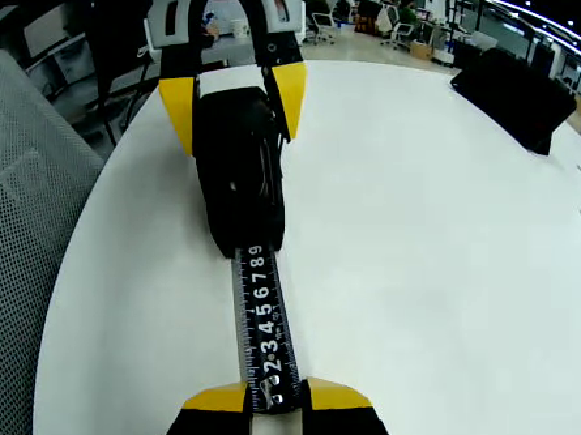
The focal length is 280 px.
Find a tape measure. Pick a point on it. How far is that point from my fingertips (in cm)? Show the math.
Where the fingertips would meet: at (276, 379), depth ≈ 12.5 cm
Tape measure: at (265, 344), depth ≈ 12.8 cm
Ahead = object depth − fingertip depth = 12.8 − 12.5 = 0.3 cm
Right of the fingertips ≈ -0.5 cm
Down from the fingertips ≈ -1.8 cm
Distance = √(ahead² + right² + down²) = √(0.3² + (-0.5)² + (-1.8)²) = 1.9 cm
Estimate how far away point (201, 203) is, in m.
0.204
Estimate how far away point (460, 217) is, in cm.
18.1
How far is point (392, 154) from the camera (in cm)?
23.1
